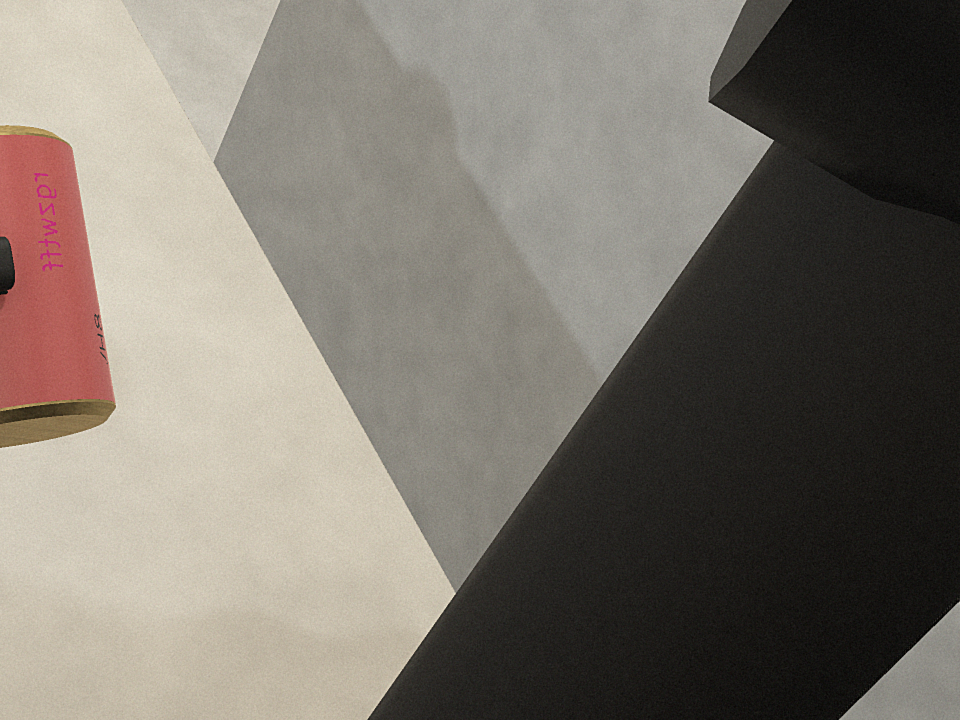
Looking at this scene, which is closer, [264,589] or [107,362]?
[107,362]

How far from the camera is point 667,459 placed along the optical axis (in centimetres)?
33.9

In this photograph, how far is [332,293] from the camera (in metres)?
1.64

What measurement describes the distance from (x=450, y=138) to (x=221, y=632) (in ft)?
2.23

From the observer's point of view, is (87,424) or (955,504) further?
(87,424)

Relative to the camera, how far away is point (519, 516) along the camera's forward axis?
1.295 ft

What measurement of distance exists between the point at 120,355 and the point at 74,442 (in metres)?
0.06

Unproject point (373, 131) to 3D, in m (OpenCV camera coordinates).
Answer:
(-0.088, -0.189, 1.538)

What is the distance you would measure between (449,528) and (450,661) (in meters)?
1.15

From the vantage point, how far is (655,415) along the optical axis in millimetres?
342

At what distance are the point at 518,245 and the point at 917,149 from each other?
1.14 meters

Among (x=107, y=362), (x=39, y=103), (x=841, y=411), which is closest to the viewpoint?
(x=841, y=411)

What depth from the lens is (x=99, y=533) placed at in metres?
0.86

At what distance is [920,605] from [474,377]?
1.15 metres

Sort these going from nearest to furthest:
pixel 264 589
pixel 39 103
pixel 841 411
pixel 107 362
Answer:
pixel 841 411 → pixel 107 362 → pixel 264 589 → pixel 39 103

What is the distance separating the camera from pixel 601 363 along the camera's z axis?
53.35 inches

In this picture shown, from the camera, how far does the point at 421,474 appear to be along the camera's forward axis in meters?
1.57

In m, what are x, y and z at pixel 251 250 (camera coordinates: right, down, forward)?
(-0.124, -0.059, 1.005)

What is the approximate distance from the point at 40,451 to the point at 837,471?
619 mm

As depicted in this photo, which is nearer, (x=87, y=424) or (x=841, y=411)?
(x=841, y=411)

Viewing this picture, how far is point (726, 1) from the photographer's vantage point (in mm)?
1189

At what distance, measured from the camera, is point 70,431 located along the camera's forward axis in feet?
2.36

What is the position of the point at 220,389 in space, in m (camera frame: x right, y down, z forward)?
(-0.131, 0.015, 0.938)
